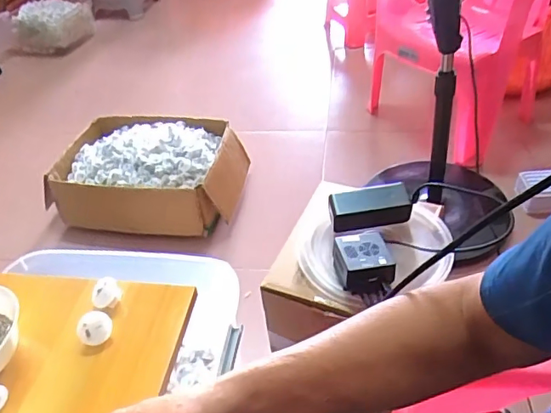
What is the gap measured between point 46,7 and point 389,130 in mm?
1341

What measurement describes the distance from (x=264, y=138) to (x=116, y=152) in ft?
1.36

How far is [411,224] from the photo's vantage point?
81.7 cm

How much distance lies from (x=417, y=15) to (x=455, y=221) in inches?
22.23

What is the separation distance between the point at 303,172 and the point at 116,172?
483 mm

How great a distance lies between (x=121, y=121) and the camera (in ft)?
4.49

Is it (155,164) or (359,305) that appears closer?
(359,305)

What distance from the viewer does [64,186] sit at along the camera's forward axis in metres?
1.19

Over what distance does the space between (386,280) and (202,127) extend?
0.78 m

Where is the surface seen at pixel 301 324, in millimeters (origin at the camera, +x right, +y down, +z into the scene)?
(40, 181, 773)

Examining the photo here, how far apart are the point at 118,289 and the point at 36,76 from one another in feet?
5.36

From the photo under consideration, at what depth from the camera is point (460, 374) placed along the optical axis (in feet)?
1.34

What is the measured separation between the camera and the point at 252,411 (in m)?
0.38

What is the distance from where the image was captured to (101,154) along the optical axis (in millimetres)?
1260

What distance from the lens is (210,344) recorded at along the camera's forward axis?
1000mm

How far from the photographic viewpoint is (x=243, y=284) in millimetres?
1125

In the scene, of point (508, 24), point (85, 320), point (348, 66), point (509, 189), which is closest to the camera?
point (85, 320)

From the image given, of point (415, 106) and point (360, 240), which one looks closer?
point (360, 240)

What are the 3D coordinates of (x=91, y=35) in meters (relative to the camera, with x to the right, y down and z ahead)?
(-0.707, -0.658, 1.927)

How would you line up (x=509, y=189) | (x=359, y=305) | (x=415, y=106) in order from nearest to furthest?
(x=359, y=305) < (x=509, y=189) < (x=415, y=106)

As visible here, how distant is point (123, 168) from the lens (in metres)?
1.22

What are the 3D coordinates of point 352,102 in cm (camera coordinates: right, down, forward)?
(24.7, -33.4, 160.9)

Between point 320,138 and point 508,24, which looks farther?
point 320,138
